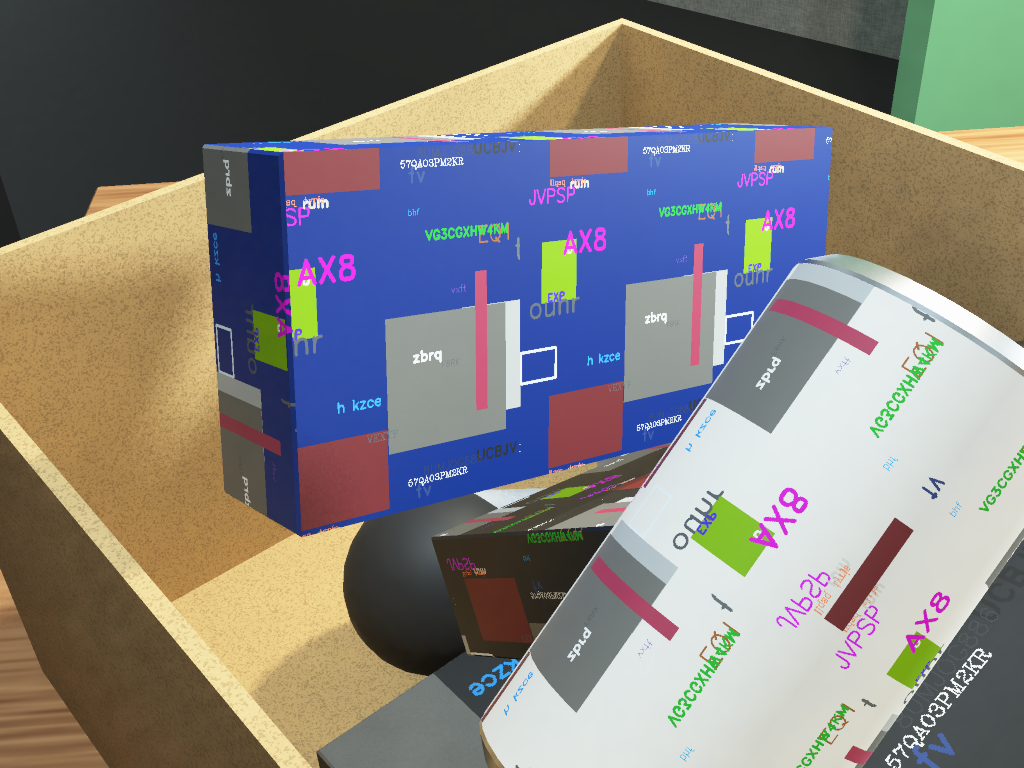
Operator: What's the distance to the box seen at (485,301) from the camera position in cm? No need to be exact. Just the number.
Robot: 30
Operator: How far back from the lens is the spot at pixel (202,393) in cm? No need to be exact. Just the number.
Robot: 45
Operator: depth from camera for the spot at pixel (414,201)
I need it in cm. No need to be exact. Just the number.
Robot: 28
